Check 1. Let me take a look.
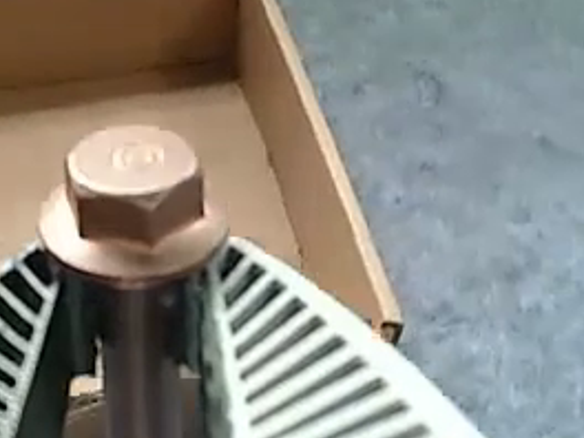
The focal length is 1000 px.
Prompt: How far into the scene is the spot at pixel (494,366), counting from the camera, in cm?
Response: about 32.7 cm

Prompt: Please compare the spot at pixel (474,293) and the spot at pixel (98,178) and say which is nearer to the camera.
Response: the spot at pixel (98,178)

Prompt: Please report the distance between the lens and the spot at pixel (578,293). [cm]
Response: about 34.6 cm

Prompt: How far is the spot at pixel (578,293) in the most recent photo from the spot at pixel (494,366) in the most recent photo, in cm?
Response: about 4.2 cm

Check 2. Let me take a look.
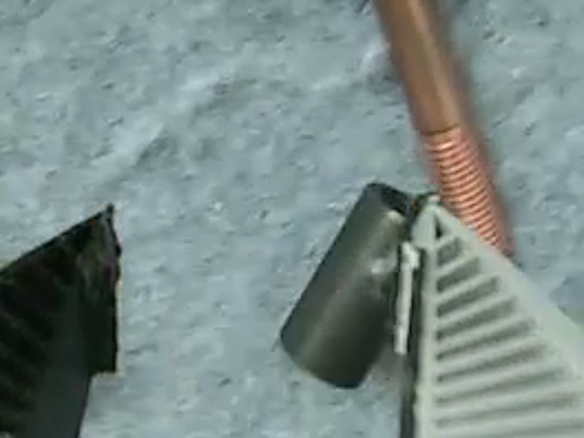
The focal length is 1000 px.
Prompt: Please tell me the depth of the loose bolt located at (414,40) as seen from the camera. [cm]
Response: about 17.1 cm

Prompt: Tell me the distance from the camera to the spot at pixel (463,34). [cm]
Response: about 18.2 cm

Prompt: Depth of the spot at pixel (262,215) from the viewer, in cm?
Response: about 19.2 cm

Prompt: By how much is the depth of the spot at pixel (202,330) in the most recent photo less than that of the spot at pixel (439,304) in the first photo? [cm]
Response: 13.8 cm

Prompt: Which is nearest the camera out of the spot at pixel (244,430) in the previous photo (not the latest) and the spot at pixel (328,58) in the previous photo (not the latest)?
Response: the spot at pixel (244,430) in the previous photo (not the latest)

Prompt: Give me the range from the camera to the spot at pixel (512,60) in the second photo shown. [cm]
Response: about 18.5 cm

